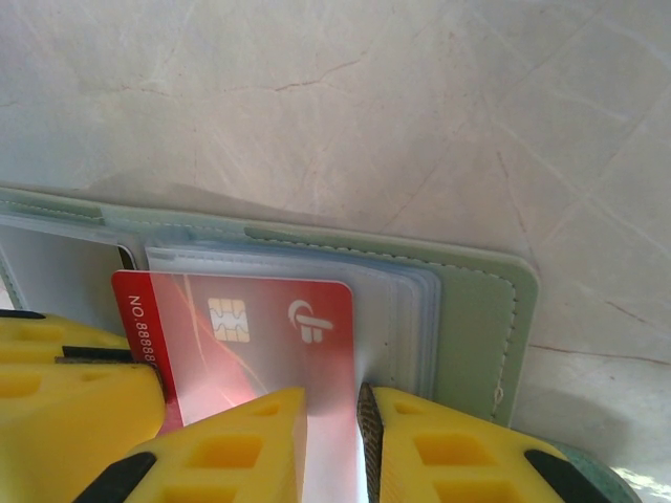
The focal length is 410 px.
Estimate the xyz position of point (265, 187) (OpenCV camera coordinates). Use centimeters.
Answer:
(-1.3, -1.4, 8.6)

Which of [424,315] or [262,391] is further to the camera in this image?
[262,391]

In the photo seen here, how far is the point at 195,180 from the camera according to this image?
0.092 metres

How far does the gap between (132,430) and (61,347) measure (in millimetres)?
27

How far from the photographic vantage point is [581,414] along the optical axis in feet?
0.262

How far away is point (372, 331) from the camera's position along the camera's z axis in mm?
81

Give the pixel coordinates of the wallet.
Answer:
(467, 303)

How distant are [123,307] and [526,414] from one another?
0.300ft

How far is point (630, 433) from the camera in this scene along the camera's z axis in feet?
0.255

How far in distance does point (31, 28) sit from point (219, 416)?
0.095 m

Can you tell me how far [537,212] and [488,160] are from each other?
0.012 metres

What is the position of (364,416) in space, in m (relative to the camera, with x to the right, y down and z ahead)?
(0.007, 0.034, 0.086)

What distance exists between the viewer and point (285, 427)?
7.1 cm

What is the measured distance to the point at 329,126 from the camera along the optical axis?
0.075 m

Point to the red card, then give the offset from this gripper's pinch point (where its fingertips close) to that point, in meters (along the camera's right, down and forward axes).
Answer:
[241,320], offset (-0.021, -0.021, -0.004)

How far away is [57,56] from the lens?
0.304 ft

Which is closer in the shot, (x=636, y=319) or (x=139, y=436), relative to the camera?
(x=636, y=319)

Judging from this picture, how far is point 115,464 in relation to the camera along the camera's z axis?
6.0cm
